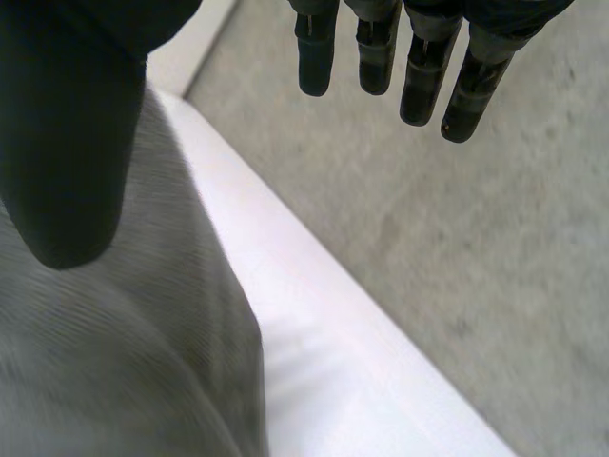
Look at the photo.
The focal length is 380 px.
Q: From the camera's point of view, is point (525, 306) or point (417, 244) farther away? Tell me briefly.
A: Point (417, 244) is further away.
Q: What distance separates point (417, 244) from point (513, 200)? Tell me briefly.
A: The distance is about 14.9cm.
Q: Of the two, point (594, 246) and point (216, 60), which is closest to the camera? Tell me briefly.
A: The closer one is point (594, 246).
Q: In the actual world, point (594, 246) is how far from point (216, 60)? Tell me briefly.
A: Estimated: 80.5cm.
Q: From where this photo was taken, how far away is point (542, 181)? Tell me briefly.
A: Close to 50.5cm.
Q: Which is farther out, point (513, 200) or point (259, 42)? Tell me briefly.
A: It would be point (259, 42).
